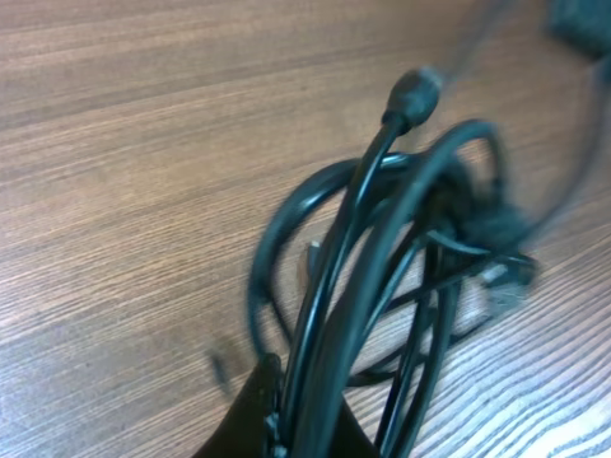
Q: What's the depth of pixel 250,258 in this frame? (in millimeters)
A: Around 309 millimeters
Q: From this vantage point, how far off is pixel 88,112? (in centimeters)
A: Around 32.1 centimeters
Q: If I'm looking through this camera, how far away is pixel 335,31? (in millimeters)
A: Around 428 millimeters
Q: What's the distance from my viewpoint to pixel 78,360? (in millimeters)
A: Around 254 millimeters
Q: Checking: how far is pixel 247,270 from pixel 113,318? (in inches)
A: Around 3.8 inches
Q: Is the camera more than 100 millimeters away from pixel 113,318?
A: Yes
